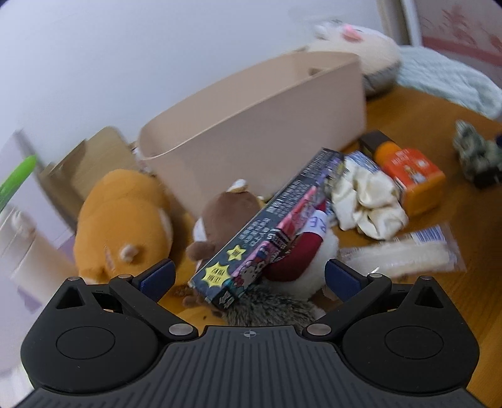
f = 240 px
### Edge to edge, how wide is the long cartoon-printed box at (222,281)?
Around 31 mm

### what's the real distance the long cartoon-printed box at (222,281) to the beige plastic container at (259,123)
Around 140 mm

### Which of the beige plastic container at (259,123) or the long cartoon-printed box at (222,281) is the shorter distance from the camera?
The long cartoon-printed box

